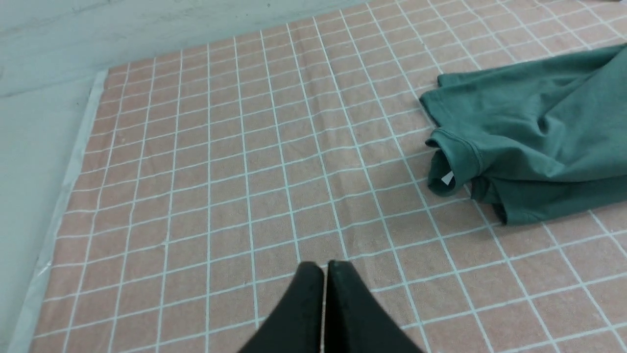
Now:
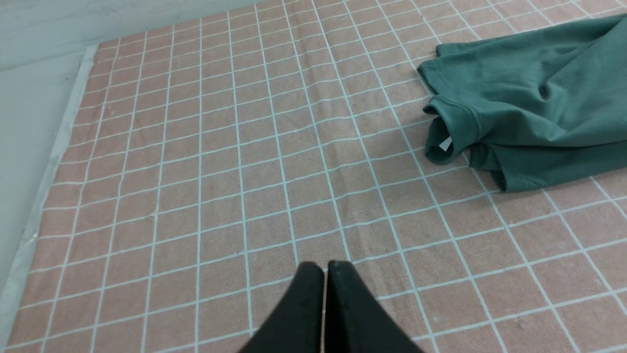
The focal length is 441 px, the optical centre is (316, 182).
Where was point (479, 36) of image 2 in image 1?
[479, 66]
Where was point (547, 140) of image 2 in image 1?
[546, 176]
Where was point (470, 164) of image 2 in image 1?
[472, 196]
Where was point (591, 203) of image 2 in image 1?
[589, 237]
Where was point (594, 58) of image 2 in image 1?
[592, 92]
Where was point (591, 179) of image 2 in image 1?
[590, 213]
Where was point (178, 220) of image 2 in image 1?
[188, 249]
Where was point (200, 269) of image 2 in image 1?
[210, 299]
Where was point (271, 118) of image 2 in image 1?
[277, 147]
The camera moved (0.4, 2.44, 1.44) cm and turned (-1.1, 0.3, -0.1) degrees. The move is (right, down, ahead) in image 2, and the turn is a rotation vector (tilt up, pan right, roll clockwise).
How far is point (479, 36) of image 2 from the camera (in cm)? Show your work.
Same point in image 1: (479, 66)
Lens distortion: small
Without the rotation = (479, 66) rotated by (1.1, -0.3, 0.1) degrees = (477, 57)
Disparity in y = 57 - 36 = 21 px
Pixels from centre = 57 - 182 = -125 px
Depth = (focal length × move down - pixels from centre × move ahead) / disparity = (441 × 2.44 - (-125) × 1.44) / 21 = (1076.04 - (-180)) / 21 = 1256.04 / 21 = 59.8 cm
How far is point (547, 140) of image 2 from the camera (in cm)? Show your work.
Same point in image 1: (546, 176)
Lens distortion: small
Without the rotation = (546, 176) rotated by (1.1, -0.3, 0.1) degrees = (543, 168)
Disparity in y = 168 - 140 = 28 px
Pixels from centre = 168 - 182 = -14 px
Depth = (focal length × move down - pixels from centre × move ahead) / disparity = (441 × 2.44 - (-14) × 1.44) / 28 = (1076.04 - (-20.16)) / 28 = 1096.2 / 28 = 39.1 cm
